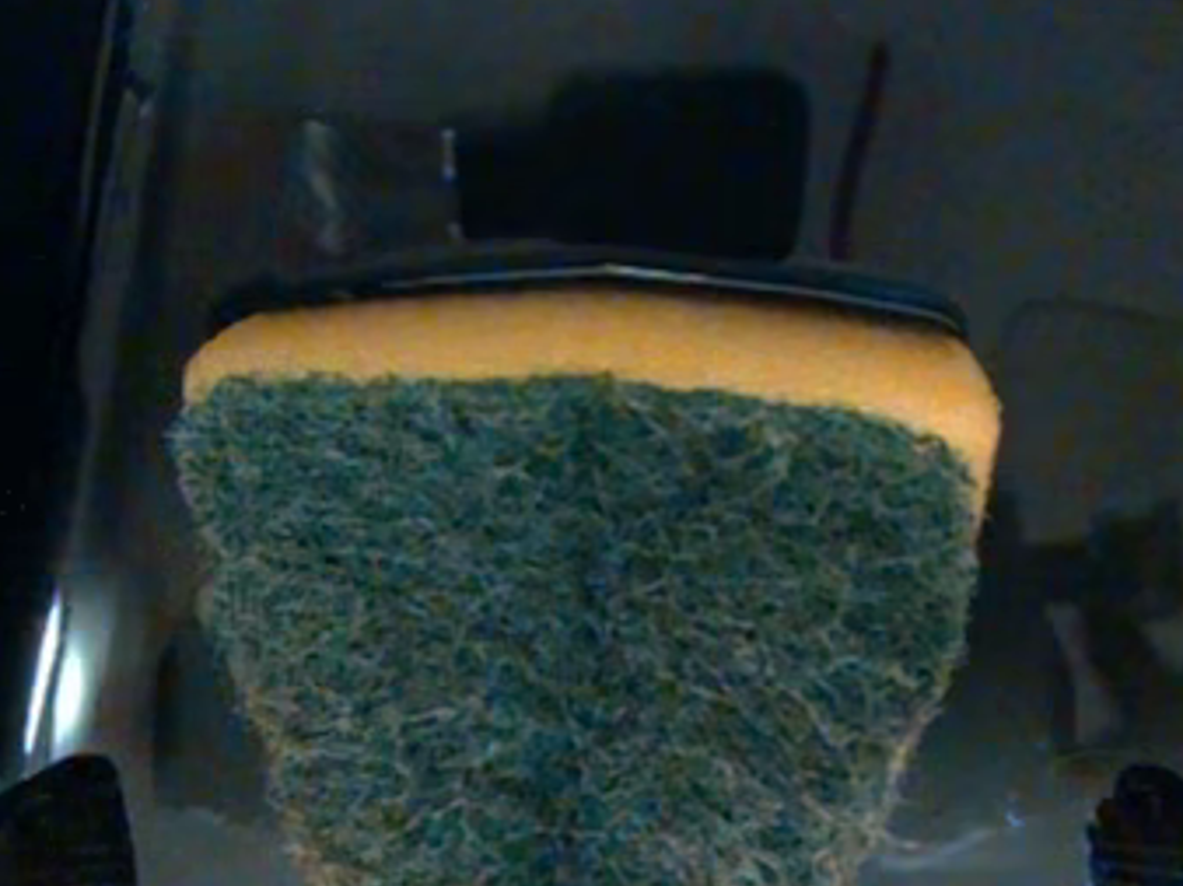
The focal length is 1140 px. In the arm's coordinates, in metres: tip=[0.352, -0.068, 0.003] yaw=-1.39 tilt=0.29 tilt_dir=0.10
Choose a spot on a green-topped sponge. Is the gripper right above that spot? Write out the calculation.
Green-topped sponge: pixel (589, 632)
Going straight down, the gripper lands at: (597, 826)
Error right in the image ≈ -0.001 m
Error up in the image ≈ 0.023 m
Image right, in the arm's axes = (cos(yaw), sin(yaw)) = (cos(-1.39), sin(-1.39)) = (0.180, -0.984)
Image up, in the arm's axes = (-sin(yaw), cos(yaw)) = (0.984, 0.180)
Move = error right · image right + error up · image up = -0.001 · (0.180, -0.984) + 0.023 · (0.984, 0.180) = (0.022, 0.005) m
Target = tip + move = (0.352, -0.068) + (0.022, 0.005) = (0.374, -0.063) m
Length of the move = √(0.022² + 0.005²) = 0.023 m
Lined up (within 0.02 m)? 0.023 ≥ 0.02, so no
